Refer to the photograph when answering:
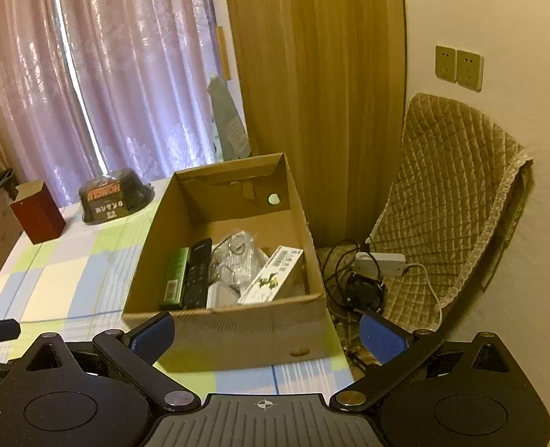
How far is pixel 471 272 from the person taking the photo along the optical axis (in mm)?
538

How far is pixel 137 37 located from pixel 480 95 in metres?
1.49

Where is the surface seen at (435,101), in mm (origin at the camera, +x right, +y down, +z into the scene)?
(402, -311, 610)

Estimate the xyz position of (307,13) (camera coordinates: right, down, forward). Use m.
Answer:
(0.088, -0.537, 0.606)

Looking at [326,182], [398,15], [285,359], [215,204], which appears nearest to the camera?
[285,359]

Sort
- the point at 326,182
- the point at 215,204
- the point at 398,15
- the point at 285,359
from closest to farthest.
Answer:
the point at 285,359
the point at 215,204
the point at 398,15
the point at 326,182

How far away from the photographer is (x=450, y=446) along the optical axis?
0.115 feet

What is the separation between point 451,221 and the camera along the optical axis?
23.70 inches

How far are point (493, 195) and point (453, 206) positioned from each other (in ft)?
0.45

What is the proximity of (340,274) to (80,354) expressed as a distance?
819mm

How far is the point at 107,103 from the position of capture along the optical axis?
52.18 inches

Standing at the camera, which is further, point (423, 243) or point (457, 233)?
point (423, 243)

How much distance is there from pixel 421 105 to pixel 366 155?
0.27 metres

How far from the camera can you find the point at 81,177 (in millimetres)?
1483

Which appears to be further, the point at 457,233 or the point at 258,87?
the point at 258,87

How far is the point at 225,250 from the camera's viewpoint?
44.9 cm

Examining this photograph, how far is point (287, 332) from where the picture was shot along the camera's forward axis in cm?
28.7

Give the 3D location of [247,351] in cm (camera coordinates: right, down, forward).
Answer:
(-3.0, 14.4, 30.7)

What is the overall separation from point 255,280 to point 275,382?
13.1cm

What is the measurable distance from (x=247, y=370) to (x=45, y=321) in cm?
41.4

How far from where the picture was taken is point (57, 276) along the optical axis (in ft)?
1.67

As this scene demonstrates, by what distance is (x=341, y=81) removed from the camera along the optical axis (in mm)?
735

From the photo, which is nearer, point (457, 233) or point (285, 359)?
point (285, 359)
